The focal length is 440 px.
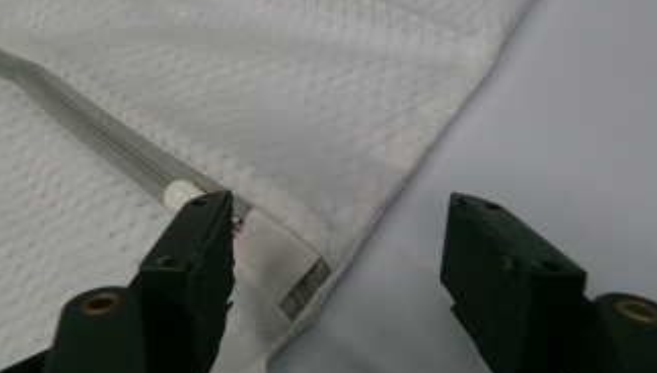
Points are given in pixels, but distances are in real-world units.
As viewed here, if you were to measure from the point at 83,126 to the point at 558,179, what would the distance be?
0.159 meters

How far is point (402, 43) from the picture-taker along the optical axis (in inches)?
6.56

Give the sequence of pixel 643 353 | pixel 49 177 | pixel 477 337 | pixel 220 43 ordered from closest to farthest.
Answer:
pixel 643 353
pixel 477 337
pixel 49 177
pixel 220 43

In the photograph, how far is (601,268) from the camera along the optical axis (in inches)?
4.47

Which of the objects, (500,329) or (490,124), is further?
(490,124)

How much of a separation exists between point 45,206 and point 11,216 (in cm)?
1.4

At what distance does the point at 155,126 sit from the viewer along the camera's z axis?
0.495 feet

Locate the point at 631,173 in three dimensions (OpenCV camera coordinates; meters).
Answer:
(0.083, -0.004, 0.127)

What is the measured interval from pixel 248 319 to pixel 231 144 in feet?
0.201

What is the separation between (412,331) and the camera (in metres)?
0.111

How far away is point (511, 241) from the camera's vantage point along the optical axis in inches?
2.98

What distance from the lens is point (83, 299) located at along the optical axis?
0.063 m

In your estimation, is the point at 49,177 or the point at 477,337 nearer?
the point at 477,337

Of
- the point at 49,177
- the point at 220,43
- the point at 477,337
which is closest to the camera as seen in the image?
the point at 477,337

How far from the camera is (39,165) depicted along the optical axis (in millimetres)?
154

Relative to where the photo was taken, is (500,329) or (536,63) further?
(536,63)

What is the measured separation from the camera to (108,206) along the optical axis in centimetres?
13.3

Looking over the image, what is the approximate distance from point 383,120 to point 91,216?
0.323 feet

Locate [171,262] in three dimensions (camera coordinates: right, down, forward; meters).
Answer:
(-0.025, 0.012, 0.067)

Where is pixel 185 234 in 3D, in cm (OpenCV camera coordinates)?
(-2.5, 0.8, 7.6)

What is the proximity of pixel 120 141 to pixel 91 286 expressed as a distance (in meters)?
0.056

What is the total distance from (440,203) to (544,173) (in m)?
0.030

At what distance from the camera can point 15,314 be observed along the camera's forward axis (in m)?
0.115
